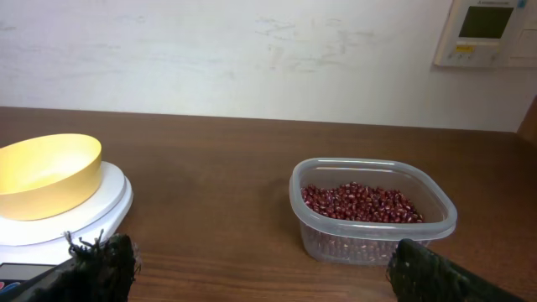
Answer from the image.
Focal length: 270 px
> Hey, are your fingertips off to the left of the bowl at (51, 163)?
no
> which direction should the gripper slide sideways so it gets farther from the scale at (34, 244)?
right
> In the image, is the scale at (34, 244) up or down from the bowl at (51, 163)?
down
